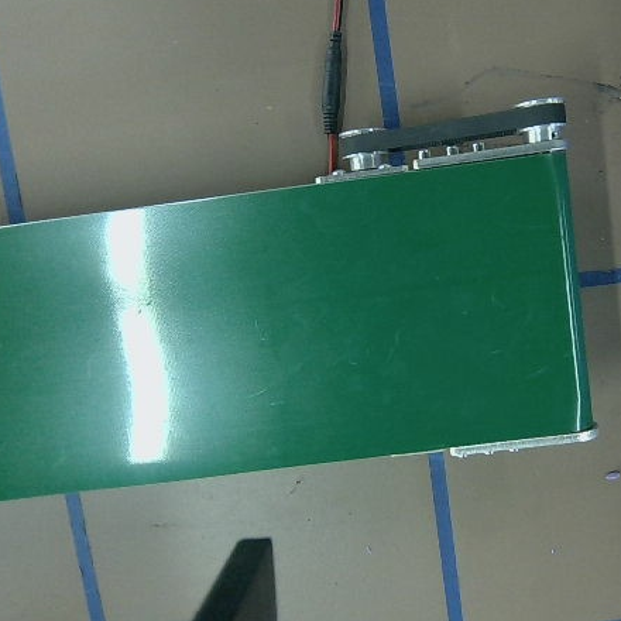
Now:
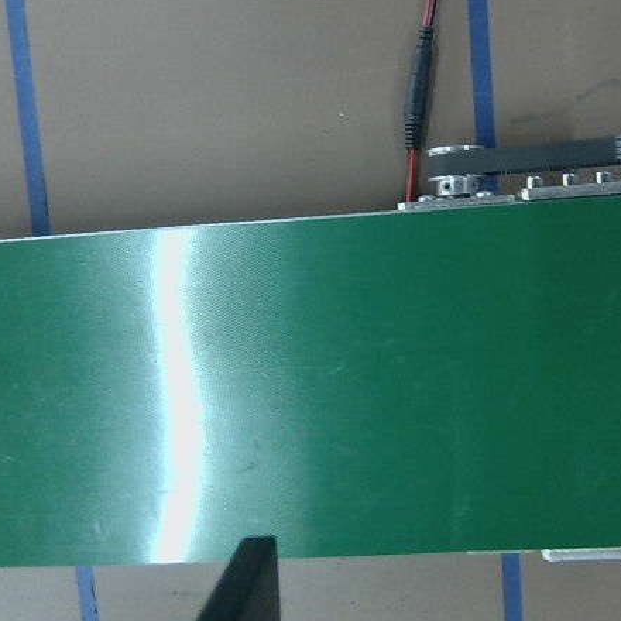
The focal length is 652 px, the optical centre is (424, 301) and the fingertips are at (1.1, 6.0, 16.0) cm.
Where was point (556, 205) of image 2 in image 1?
[440, 171]
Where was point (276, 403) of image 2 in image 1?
[224, 346]
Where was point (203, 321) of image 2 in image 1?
[157, 283]
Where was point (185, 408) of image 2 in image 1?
[145, 355]
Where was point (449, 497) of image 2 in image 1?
[368, 412]
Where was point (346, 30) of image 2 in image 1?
[269, 37]
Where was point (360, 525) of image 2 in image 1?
[297, 440]
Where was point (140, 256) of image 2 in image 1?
[99, 234]
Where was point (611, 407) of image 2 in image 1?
[496, 330]
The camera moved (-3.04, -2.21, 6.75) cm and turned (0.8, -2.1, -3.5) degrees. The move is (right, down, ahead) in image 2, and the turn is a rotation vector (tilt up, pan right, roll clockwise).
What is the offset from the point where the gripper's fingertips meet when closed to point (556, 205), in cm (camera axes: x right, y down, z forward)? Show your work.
Match in image 1: (440, 171)
Lens distortion: small
Corrected for the turn = (440, 171) rotated by (-0.8, 2.1, 3.5) degrees = (471, 182)
Parallax in x = 471 − 556 = -85 px
Pixels from centre = 471 − 424 = 47 px
Depth = (focal length × move right − pixels from centre × move ahead) ÷ parallax = (652 × (-3.04) − 47 × 6.75) ÷ (-85) = (-1982.08 − 317.25) ÷ (-85) = -2299.33 ÷ (-85) = 27.1 cm
Right of the camera = (x − centre x) × depth ÷ focal length = (556 − 424) × 27.1 ÷ 652 = 5.5 cm
Down from the camera = (y − centre y) × depth ÷ focal length = (205 − 301) × 27.1 ÷ 652 = -4.0 cm
Offset = (right, down, depth) − fingertips = (5.5, -4.0, 27.1) − (1.1, 6.0, 16.0) = (4.4, -10.0, 11.1) cm
Is that point where the fingertips would close? no
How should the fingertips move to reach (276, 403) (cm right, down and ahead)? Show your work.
Match in image 1: (224, 346)
Lens distortion: small
Corrected for the turn = (224, 346) rotated by (-0.8, 2.1, 3.5) degrees = (247, 343)
Parallax in y = 343 − 403 = -60 px
Pixels from centre = 343 − 301 = 42 px
Depth = (focal length × move down − pixels from centre × move ahead) ÷ parallax = (652 × (-2.21) − 42 × 6.75) ÷ (-60) = (-1440.92 − 283.5) ÷ (-60) = -1724.42 ÷ (-60) = 28.7 cm
Right of the camera = (x − centre x) × depth ÷ focal length = (276 − 424) × 28.7 ÷ 652 = -6.5 cm
Down from the camera = (y − centre y) × depth ÷ focal length = (403 − 301) × 28.7 ÷ 652 = 4.5 cm
Offset = (right, down, depth) − fingertips = (-6.5, 4.5, 28.7) − (1.1, 6.0, 16.0) = (-7.6, -1.5, 12.7) cm
Is that point where the fingertips would close? no
